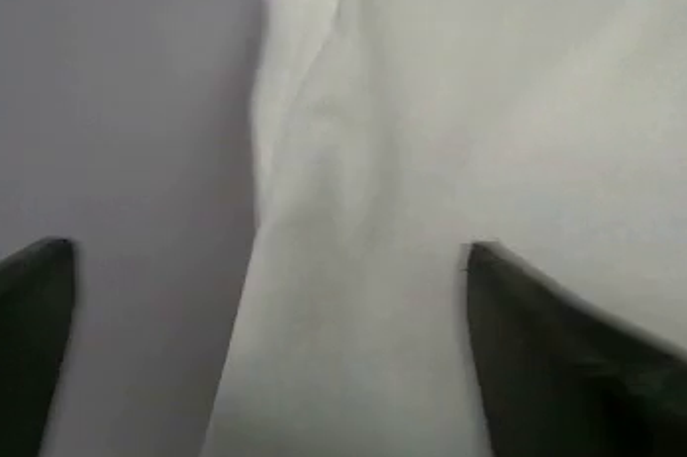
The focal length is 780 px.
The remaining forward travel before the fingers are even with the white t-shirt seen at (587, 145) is 5.6 centimeters.
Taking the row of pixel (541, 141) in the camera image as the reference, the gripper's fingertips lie below it.
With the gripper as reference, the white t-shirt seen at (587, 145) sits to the right.
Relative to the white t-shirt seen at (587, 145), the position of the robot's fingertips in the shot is lower.
